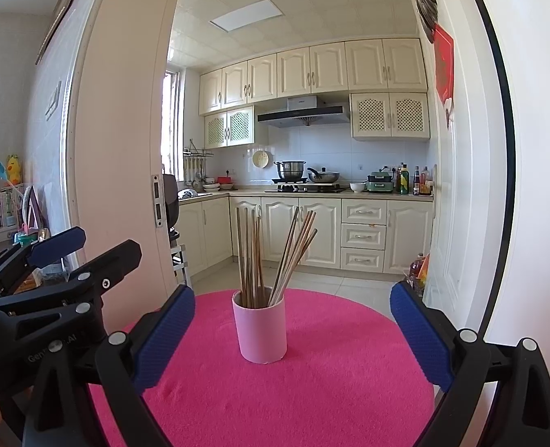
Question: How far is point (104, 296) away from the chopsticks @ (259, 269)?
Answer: 40 cm.

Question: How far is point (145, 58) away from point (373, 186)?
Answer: 205 cm.

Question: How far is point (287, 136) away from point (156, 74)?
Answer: 233 cm.

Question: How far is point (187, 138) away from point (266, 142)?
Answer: 96 cm.

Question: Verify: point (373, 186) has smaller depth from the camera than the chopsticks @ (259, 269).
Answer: No.

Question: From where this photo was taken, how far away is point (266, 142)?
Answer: 289 cm.

